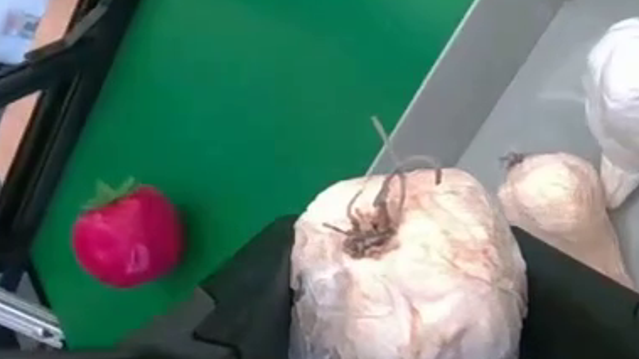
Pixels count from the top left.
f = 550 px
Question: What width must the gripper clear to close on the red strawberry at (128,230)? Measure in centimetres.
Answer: Close to 6.6 centimetres.

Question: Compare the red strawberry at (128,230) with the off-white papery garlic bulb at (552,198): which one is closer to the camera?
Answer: Should be the off-white papery garlic bulb.

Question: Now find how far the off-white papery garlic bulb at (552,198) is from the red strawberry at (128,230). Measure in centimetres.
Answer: roughly 25.9 centimetres

